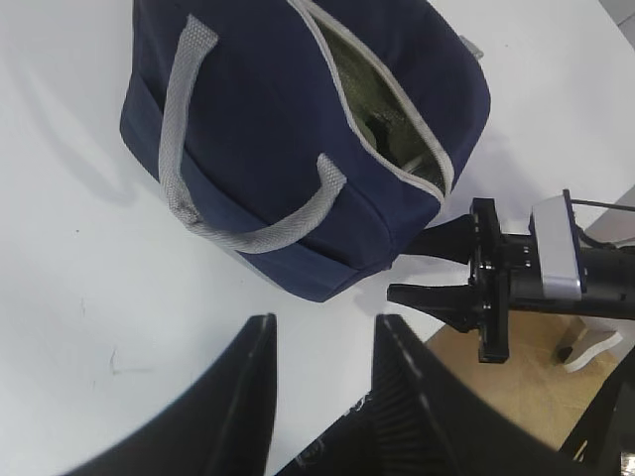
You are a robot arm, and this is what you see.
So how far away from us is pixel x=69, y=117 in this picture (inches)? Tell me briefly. From the lens, pixel x=69, y=117 is about 17.0 inches away.
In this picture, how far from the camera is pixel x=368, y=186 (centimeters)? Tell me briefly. Measured from the camera, pixel x=368, y=186 is 28.3 centimeters away.
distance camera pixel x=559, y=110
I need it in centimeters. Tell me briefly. The camera sees pixel x=559, y=110 at a depth of 63.3 centimeters.
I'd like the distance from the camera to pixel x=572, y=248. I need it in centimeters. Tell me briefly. The z-distance from the camera to pixel x=572, y=248 is 30.5 centimeters.
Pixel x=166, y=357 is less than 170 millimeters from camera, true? No.
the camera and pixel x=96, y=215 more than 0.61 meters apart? No.
